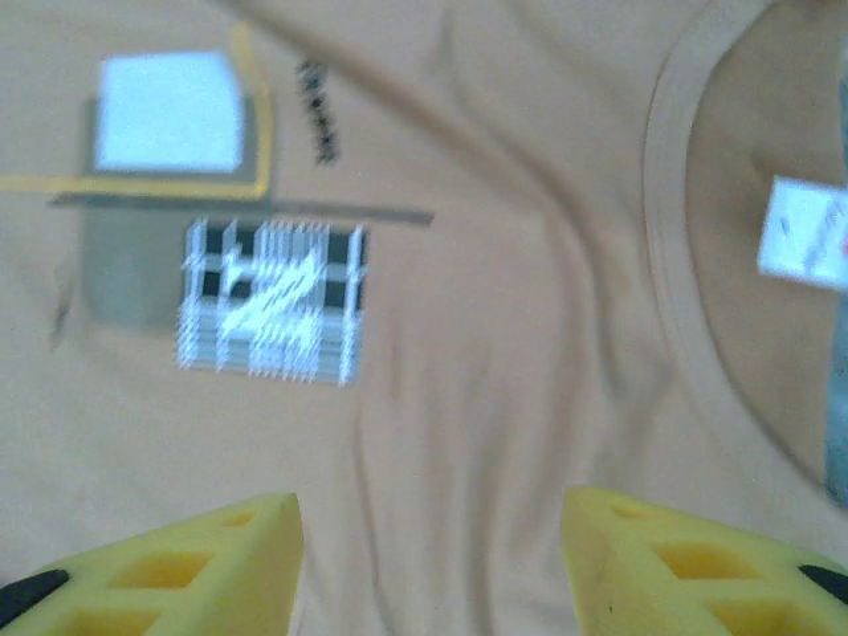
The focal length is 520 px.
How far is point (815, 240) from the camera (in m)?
0.146
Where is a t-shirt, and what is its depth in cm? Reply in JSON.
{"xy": [575, 325], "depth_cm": 17.6}
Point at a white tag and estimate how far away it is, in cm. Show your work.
Location: (804, 232)
Edges: (801, 281), (819, 185)
Apparent span = √((819 − 801)² + (281 − 185)²) = 98 px
Real span ≈ 2.7 cm
Distance from the camera = focal length × real span ÷ apparent span = 520 × 2.7 ÷ 98 = 14.3 cm
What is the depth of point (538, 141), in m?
0.173
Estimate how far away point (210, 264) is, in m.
0.202
